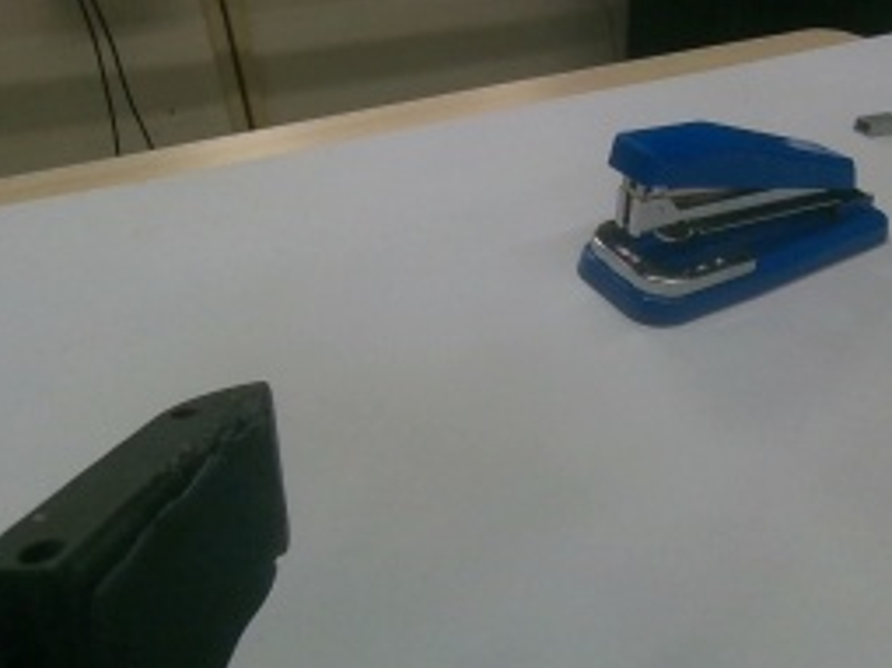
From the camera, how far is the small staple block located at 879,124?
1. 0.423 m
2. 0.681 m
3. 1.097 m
1.
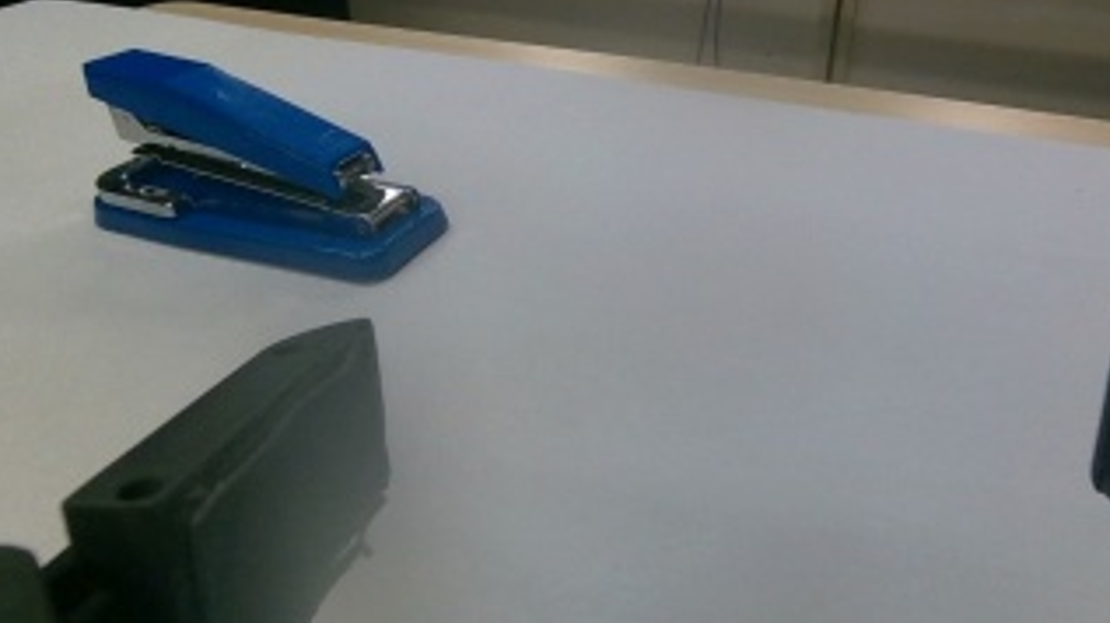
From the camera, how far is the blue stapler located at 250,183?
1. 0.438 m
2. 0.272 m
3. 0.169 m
2.
